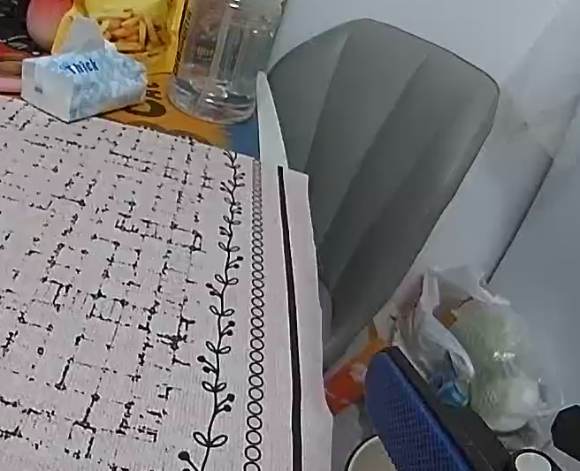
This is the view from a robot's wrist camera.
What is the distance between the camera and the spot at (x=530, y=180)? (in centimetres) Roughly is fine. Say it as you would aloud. one hundred twenty-six centimetres
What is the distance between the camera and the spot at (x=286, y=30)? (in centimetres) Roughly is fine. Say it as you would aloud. one hundred three centimetres
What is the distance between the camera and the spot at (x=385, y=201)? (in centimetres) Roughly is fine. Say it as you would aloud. ninety-one centimetres
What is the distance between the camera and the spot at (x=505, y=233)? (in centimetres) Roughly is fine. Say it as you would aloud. one hundred thirty-four centimetres
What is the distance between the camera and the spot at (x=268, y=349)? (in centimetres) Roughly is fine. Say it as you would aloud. thirty-eight centimetres
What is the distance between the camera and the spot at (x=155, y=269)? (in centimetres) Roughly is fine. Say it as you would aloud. forty-one centimetres
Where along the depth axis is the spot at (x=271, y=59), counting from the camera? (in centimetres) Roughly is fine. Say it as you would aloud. one hundred five centimetres
